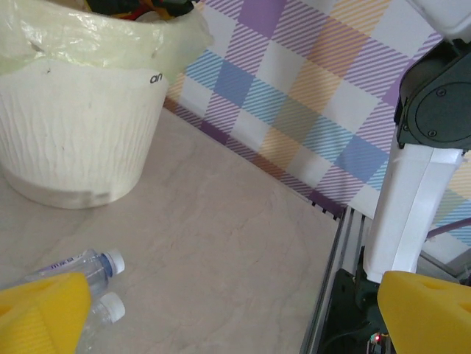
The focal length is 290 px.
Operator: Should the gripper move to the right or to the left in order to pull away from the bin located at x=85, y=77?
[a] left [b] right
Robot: b
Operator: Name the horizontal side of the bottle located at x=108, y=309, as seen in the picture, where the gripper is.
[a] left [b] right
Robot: b
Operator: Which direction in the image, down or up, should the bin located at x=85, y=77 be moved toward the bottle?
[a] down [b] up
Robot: a
